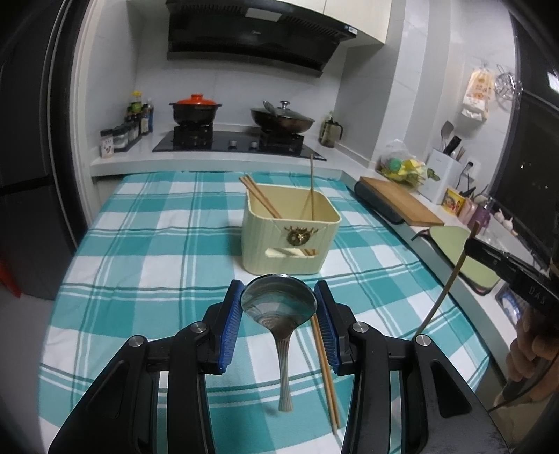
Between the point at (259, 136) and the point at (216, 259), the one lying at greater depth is the point at (259, 136).
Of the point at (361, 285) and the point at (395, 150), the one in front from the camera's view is the point at (361, 285).
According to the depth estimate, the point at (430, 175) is 81.8 centimeters from the camera.
